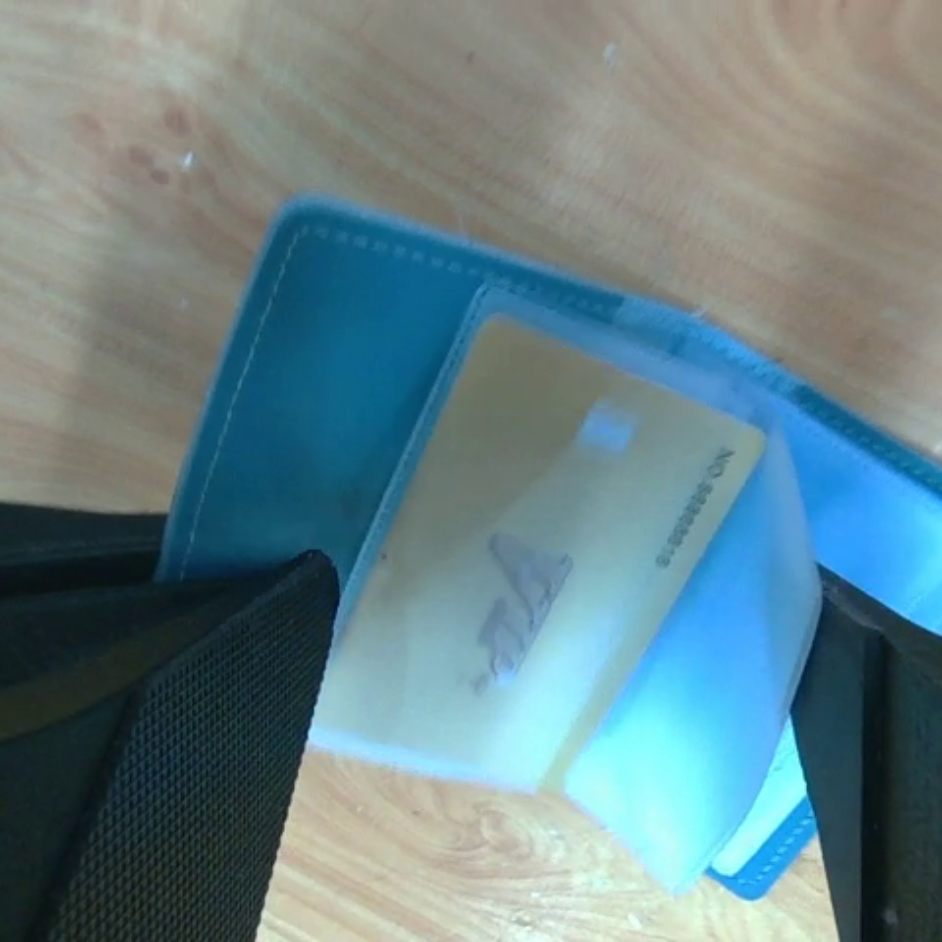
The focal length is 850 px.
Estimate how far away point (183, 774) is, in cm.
9.4
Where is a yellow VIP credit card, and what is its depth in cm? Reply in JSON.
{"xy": [581, 471], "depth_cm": 13.7}
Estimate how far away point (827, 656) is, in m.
0.120
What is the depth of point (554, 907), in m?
0.206
